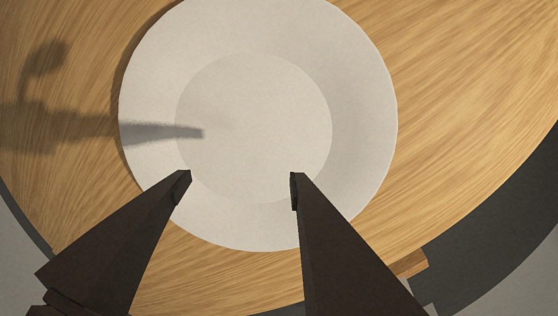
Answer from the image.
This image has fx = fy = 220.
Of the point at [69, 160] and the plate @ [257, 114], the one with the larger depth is the point at [69, 160].
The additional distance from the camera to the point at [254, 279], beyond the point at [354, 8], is 5.3 inches.
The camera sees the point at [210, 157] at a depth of 7.3 inches.
